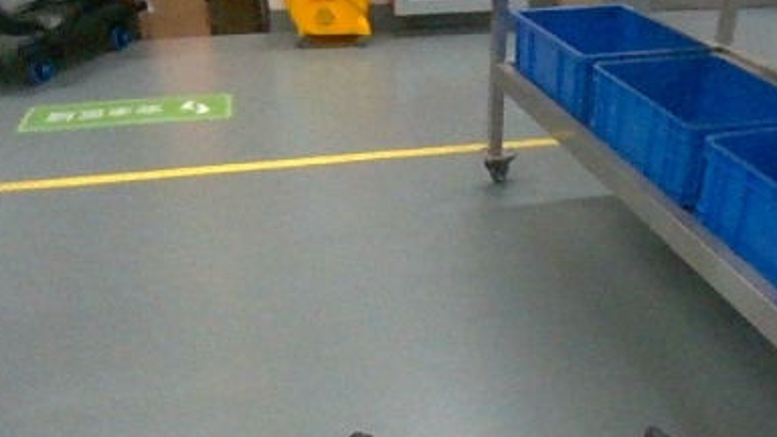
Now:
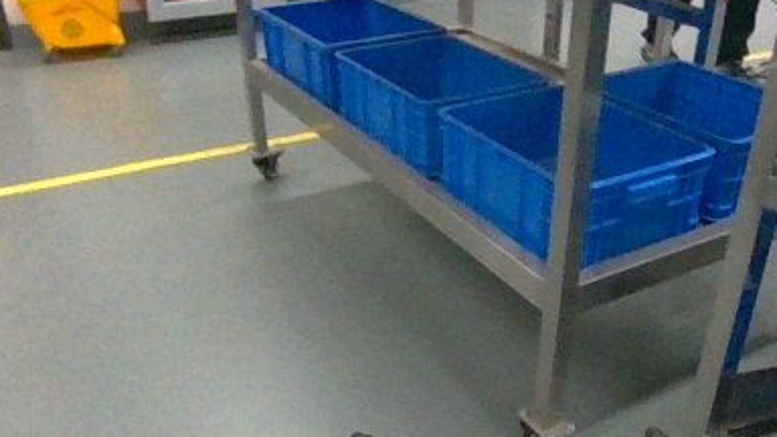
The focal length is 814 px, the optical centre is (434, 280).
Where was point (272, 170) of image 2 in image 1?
[502, 174]
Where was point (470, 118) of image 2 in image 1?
[741, 148]
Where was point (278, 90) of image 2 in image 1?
[523, 95]
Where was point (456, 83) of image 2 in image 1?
[721, 108]
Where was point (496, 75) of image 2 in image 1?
[765, 103]
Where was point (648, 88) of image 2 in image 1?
out of view
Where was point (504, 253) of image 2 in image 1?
[764, 301]
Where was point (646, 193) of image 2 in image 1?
out of view
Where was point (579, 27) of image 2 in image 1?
out of view
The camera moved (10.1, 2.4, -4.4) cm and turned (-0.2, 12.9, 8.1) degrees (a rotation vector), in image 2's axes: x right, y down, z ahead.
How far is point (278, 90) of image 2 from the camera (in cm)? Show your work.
Match in image 1: (523, 95)
Lens distortion: small
Corrected for the turn = (523, 95) rotated by (0.2, -12.9, -8.1) degrees = (312, 93)
Parallax in x = 312 - 278 = 34 px
Pixels from centre = 312 - 434 = -122 px
Depth = (focal length * move right - pixels from centre * move ahead) / parallax = (814 * 10.1 - (-122) * (-4.4)) / 34 = (8221.4 - 536.8) / 34 = 7684.6 / 34 = 226.0 cm
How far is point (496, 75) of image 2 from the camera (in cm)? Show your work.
Match in image 1: (765, 103)
Lens distortion: small
Corrected for the turn = (765, 103) rotated by (0.2, -12.9, -8.1) degrees = (541, 81)
Parallax in x = 541 - 496 = 45 px
Pixels from centre = 541 - 434 = 107 px
Depth = (focal length * move right - pixels from centre * move ahead) / parallax = (814 * 10.1 - 107 * (-4.4)) / 45 = (8221.4 - (-470.8)) / 45 = 8692.2 / 45 = 193.2 cm
